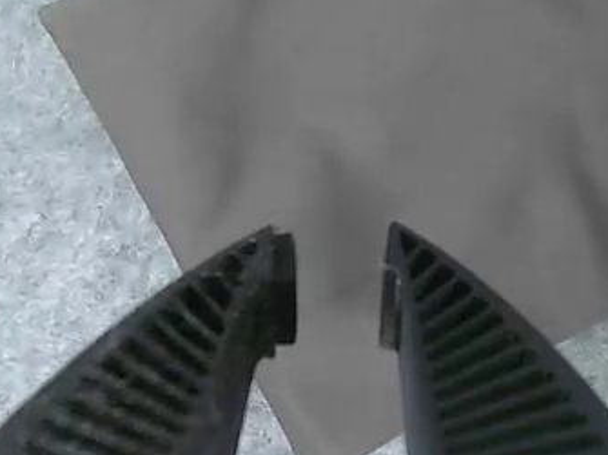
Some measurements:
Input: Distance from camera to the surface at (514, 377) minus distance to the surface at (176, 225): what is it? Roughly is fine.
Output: -0.14 metres.
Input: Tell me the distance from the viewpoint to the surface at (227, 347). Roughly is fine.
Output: 0.11 metres.
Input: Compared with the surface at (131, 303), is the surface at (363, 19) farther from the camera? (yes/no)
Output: No.
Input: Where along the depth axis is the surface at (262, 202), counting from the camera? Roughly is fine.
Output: 0.23 metres.
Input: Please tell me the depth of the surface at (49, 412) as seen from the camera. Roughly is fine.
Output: 0.09 metres.
